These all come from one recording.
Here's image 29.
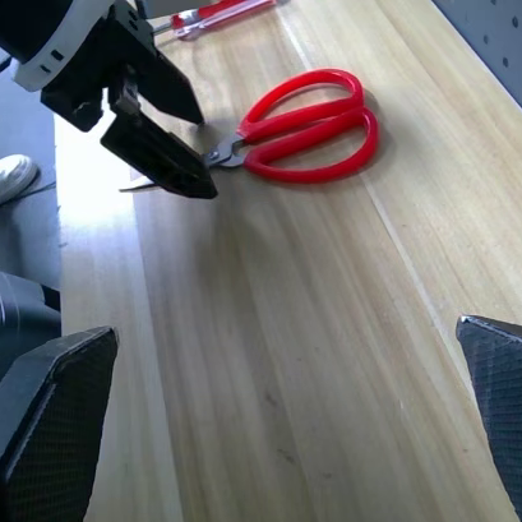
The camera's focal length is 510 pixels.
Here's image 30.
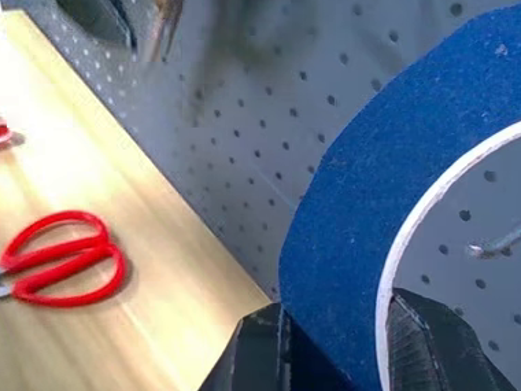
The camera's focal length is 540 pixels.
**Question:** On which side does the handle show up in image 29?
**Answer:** right

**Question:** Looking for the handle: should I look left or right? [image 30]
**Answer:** left

